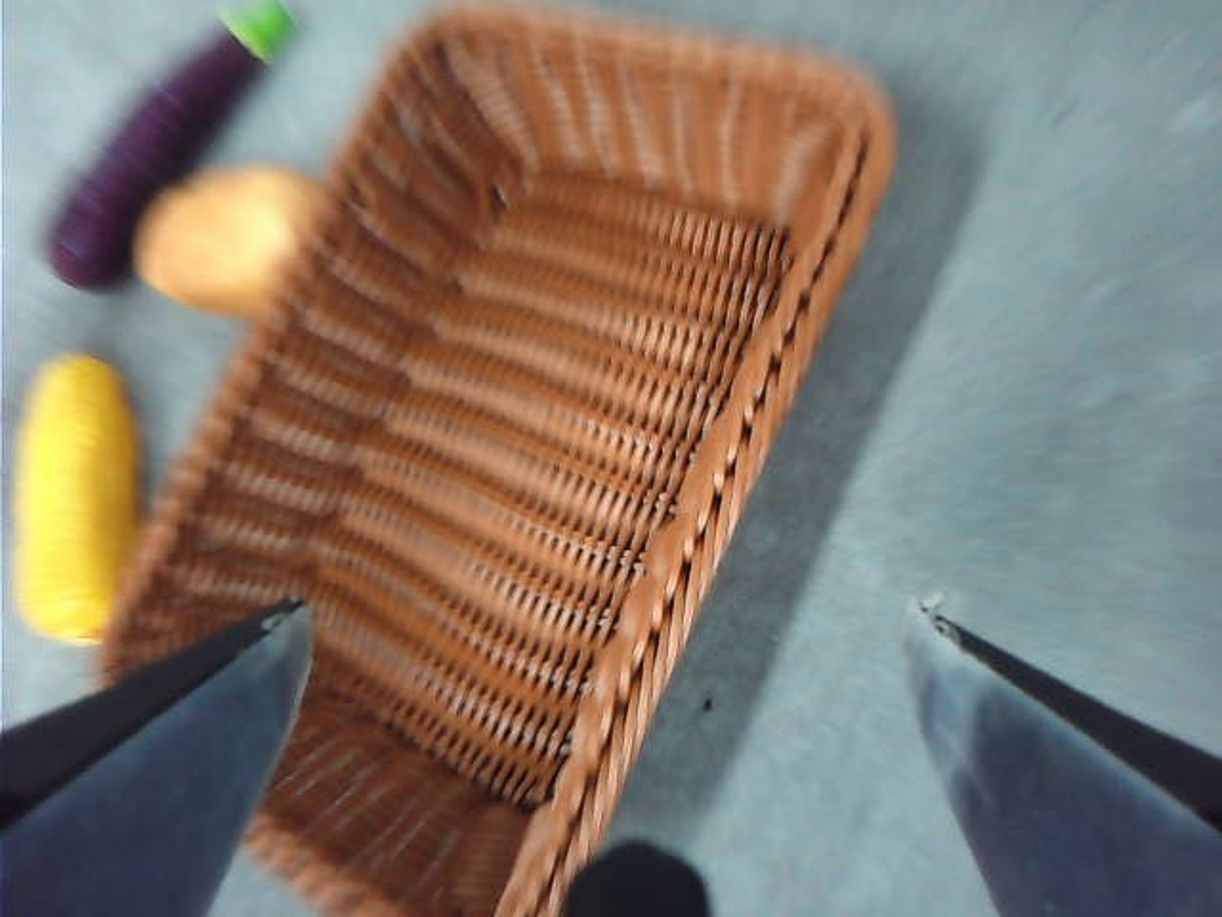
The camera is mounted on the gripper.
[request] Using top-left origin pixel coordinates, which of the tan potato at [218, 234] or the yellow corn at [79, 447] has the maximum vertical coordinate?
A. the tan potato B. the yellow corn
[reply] B.
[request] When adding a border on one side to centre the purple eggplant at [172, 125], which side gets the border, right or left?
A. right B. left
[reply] B.
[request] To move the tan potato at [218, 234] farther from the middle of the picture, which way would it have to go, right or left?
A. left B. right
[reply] A.
